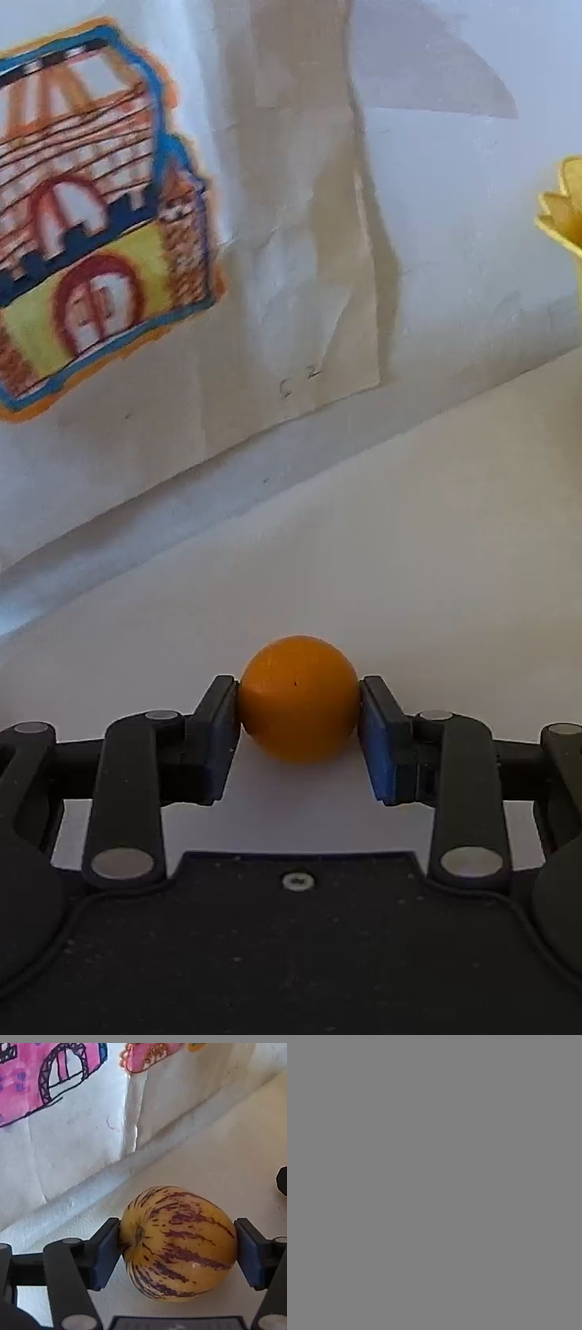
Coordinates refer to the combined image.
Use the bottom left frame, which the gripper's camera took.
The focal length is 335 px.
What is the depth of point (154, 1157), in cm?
22.5
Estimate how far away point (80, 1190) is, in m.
0.168
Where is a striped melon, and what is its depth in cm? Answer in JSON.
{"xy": [179, 1244], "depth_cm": 11.6}
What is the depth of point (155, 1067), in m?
0.168
